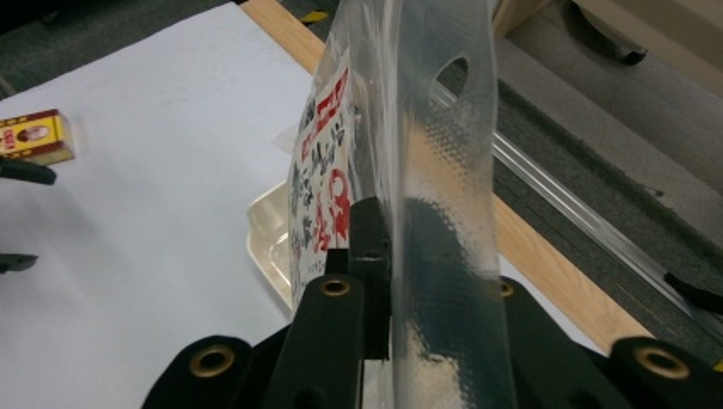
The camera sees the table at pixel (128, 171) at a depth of 435 millimetres.
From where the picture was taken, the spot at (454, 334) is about 60 millimetres away.
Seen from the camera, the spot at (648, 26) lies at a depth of 1030 millimetres.
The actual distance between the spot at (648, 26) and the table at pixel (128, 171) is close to 1316 millimetres.
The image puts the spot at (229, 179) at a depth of 441 millimetres.
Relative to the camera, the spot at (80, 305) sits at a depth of 367 millimetres.
